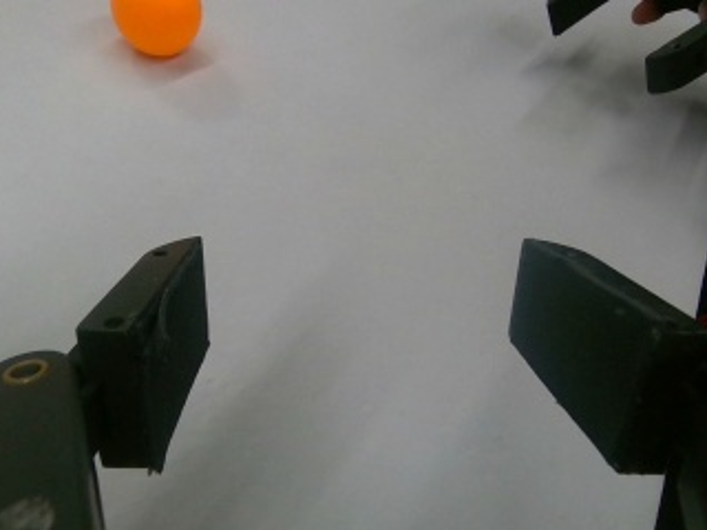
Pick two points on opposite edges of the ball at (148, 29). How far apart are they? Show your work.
Actual size ≈ 3.6 cm
Edge pixels: (118, 29), (199, 29)
Size in the image = 199 − 118 = 81 px
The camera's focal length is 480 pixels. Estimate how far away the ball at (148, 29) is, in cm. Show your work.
Distance from the camera = focal length × actual size / size in the image = 480 × 3.6 / 81 = 21.3 cm
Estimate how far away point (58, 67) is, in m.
0.213
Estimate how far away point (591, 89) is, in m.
0.300
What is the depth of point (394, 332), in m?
0.169
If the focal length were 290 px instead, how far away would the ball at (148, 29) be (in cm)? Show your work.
Distance from the camera = focal length × actual size / size in the image = 290 × 3.6 / 81 = 12.9 cm
